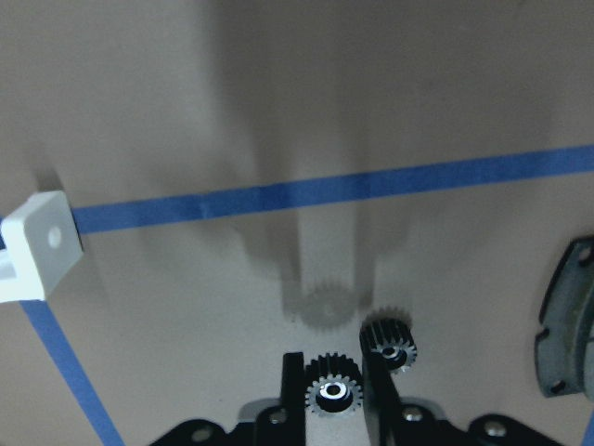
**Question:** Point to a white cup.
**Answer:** Not in frame

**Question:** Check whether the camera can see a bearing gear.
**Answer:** Yep

